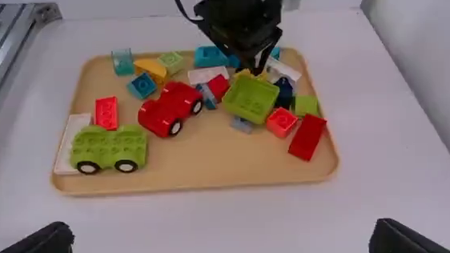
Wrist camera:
Determine the left-right offset of the red car near (169,109) from the fingertips.
Answer:
left 76 mm
Quick one: is the green car near (110,150) leftward of the tool tip?
Answer:
yep
Quick check: fingertips to the red car near (169,109), along the approach axis, how far?
Answer:
about 342 mm
